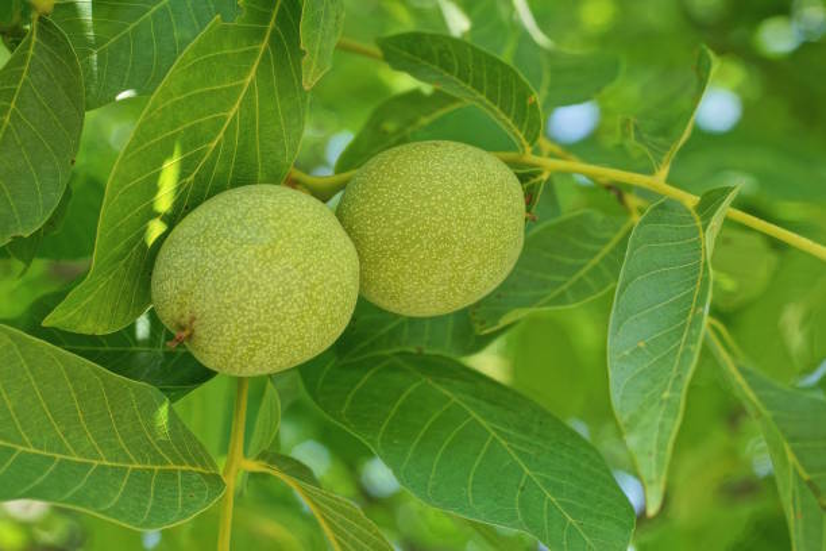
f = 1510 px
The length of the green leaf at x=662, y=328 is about 2.7 in.
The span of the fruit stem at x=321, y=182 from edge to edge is 0.2 in.
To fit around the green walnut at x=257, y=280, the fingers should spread 1.8 in.
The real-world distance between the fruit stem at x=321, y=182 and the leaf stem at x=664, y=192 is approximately 3.4 in.
